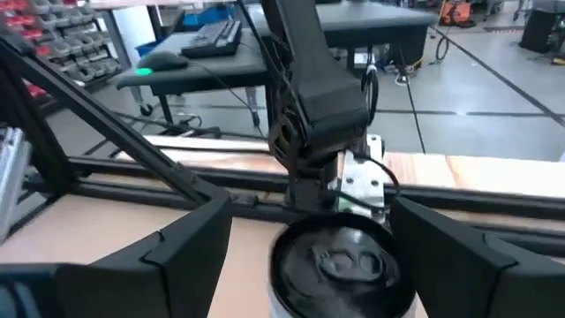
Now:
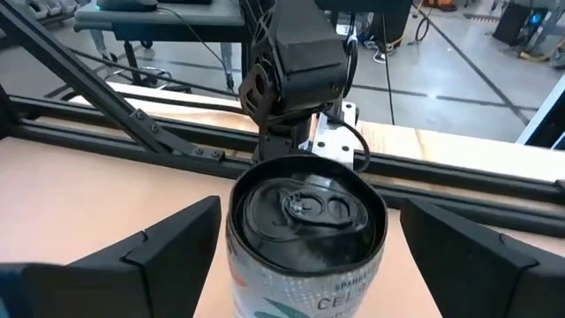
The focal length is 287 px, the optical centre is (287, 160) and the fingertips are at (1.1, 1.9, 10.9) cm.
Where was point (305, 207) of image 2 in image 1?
[338, 264]
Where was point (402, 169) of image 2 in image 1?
[435, 199]
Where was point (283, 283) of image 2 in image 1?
out of view
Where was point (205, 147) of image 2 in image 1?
[239, 193]
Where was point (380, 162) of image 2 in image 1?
[412, 194]
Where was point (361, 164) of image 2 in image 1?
[392, 198]
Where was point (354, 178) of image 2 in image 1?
[383, 232]
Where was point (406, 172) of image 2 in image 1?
[440, 202]
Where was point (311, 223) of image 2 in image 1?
[344, 280]
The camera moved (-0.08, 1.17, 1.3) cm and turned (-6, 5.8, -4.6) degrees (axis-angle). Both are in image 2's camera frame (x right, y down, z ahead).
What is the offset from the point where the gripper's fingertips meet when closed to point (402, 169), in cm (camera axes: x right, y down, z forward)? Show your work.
Same point in image 1: (435, 199)
Lens distortion: small
Without the rotation = (435, 199) rotated by (6, -5.8, 4.6) degrees = (396, 178)
Disparity in y = 178 - 169 = 9 px, too small to triangulate
Estimated depth ≈ 33.8 cm
Right of the camera = (x - centre x) · depth / focal length = (402 - 287) · 33.8 / 287 = 13.5 cm
Down from the camera = (y - centre y) · depth / focal length = (169 - 160) · 33.8 / 287 = 1.1 cm
Offset = (right, down, depth) - fingertips = (13.5, 1.1, 33.8) - (1.1, 1.9, 10.9) = (12.4, -0.8, 22.9) cm
Between the fingers? no
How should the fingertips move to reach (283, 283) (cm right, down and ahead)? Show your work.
Same point in image 1: out of view, so can't triangulate
Estimated depth ≈ 8.9 cm
Right of the camera = (x - centre x) · depth / focal length = (283 - 287) · 8.9 / 287 = -0.1 cm
Down from the camera = (y - centre y) · depth / focal length = (283 - 160) · 8.9 / 287 = 3.8 cm
Offset = (right, down, depth) - fingertips = (-0.1, 3.8, 8.9) - (1.1, 1.9, 10.9) = (-1.2, 1.9, -2.0) cm
Between the fingers? maybe
